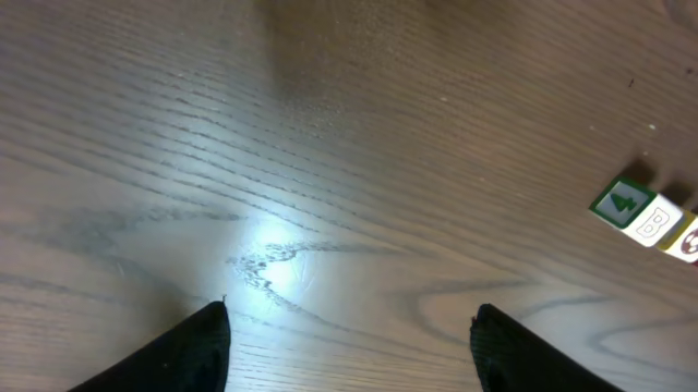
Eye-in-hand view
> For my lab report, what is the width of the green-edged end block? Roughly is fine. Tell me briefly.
Close to 3 centimetres.
